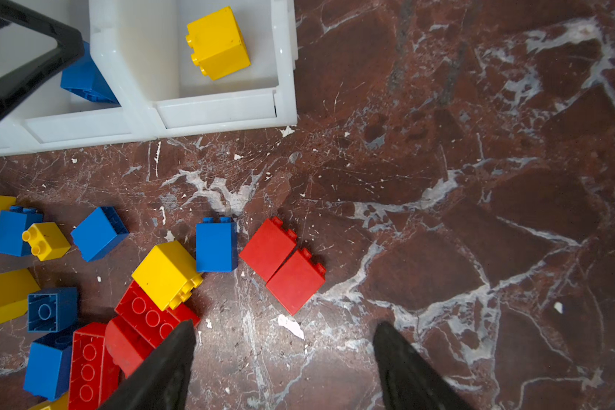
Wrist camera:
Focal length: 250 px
**Question:** How much does the wrist need to advance for the fingertips to be even with the white bin at (141,3)?
**Answer:** 15.9 cm

**Question:** Forward distance along the approach axis, fingertips to the yellow lego at (215,38)?
**Answer:** 16.4 cm

**Question:** Give the two-axis move, ignoring depth, that centers the gripper on the yellow lego at (215,38).
**Answer:** 5.6 cm left, then 9.9 cm up

**Question:** How far above or below the gripper's pointing line does the white bin at (141,3) sit in the in-hand camera?
**Answer:** 12.1 cm up

**Question:** Checking alignment with the white bin at (141,3): does the arm go left or right?
**Answer:** left

